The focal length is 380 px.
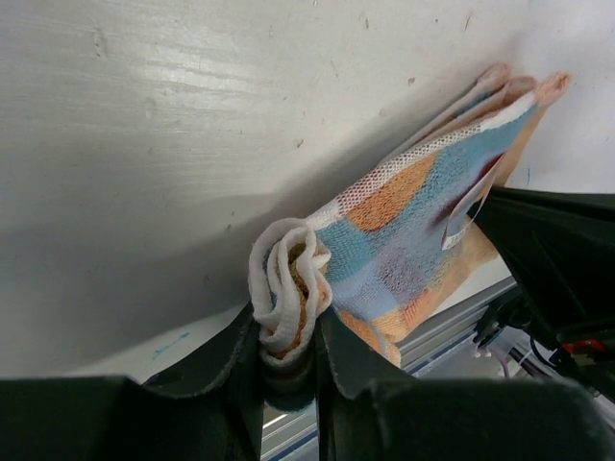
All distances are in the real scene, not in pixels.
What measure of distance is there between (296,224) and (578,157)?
0.994ft

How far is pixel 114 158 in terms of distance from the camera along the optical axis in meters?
0.089

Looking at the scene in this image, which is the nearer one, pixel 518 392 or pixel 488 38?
pixel 518 392

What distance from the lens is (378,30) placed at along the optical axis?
113 millimetres

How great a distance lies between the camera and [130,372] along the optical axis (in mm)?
135

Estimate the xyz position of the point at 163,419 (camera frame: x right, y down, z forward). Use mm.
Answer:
(-16, 20, 40)

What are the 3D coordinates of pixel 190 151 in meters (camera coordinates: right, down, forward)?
(-0.033, -0.022, 0.100)

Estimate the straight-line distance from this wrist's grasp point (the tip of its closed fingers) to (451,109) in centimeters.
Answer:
10.1

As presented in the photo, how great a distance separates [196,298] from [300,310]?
0.042 meters

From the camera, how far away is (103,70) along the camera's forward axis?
0.253 ft

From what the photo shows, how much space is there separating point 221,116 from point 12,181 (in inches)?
1.92

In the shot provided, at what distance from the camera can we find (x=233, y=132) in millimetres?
104

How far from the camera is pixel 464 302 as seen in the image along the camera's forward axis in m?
0.367

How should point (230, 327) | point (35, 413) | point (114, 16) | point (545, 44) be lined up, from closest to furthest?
point (35, 413)
point (114, 16)
point (230, 327)
point (545, 44)

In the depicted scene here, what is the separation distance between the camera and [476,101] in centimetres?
16.1

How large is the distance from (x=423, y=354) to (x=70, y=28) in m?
0.382

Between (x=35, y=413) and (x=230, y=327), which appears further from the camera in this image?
(x=230, y=327)

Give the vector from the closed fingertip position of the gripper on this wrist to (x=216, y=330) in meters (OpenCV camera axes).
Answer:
(-0.031, 0.015, 0.004)

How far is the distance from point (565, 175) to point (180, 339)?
0.334 m

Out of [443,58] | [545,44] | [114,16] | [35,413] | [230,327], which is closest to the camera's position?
[35,413]

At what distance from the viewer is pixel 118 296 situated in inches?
4.43

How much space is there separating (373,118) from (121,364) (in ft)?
0.409

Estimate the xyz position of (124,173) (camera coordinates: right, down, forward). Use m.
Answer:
(-0.047, -0.015, 0.092)

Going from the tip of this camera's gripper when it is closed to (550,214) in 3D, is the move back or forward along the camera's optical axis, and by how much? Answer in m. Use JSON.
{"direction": "forward", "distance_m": 0.030}

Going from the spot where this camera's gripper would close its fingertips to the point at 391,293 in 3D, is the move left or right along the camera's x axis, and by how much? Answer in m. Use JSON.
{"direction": "right", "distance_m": 0.045}

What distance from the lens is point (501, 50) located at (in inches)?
6.20
